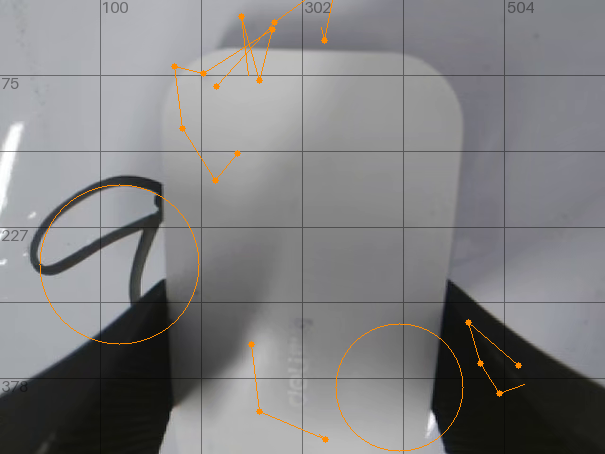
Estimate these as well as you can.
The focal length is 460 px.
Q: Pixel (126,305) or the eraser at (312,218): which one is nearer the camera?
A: the eraser at (312,218)
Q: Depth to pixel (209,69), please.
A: roughly 8.9 centimetres
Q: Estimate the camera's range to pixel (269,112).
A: roughly 9.0 centimetres
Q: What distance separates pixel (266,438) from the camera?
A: roughly 10.5 centimetres
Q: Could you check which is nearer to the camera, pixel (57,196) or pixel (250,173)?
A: pixel (250,173)
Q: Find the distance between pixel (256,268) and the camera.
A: roughly 9.7 centimetres
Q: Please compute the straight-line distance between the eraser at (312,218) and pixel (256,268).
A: roughly 1.6 centimetres
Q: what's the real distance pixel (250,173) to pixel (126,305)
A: roughly 8.5 centimetres
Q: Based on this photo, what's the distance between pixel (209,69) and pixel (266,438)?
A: roughly 8.0 centimetres
